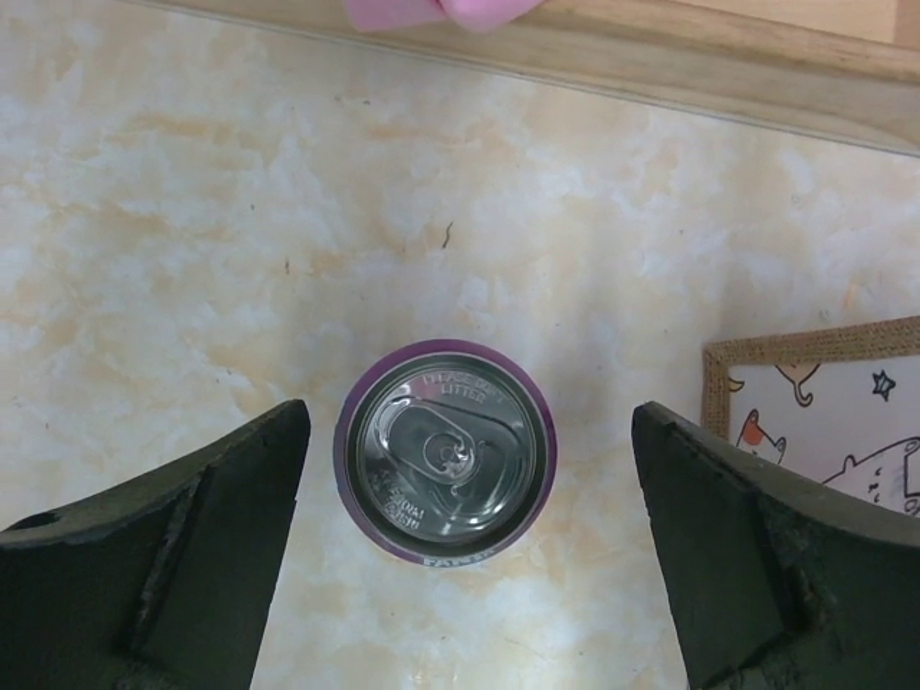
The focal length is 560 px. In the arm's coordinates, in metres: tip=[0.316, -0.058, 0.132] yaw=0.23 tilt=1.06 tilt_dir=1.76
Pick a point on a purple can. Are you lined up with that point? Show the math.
Purple can: at (446, 434)
Spot straight below the gripper: (470, 418)
Gap right in the picture ≈ -0.006 m
Gap up in the picture ≈ -0.005 m
Picture right, in the arm's axes = (cos(yaw), sin(yaw)) = (cos(0.23), sin(0.23)) = (0.974, 0.228)
Picture up, in the arm's axes = (-sin(yaw), cos(yaw)) = (-0.228, 0.974)
Move = gap right × picture right + gap up × picture up = -0.006 × (0.974, 0.228) + (-0.005) × (-0.228, 0.974) = (-0.005, -0.006) m
Target = tip + move = (0.316, -0.058) + (-0.005, -0.006) = (0.311, -0.064) m
Distance to move = √((-0.005)² + (-0.006)²) = 0.008 m
Lined up (within 0.02 m)? 0.008 < 0.02, so yes
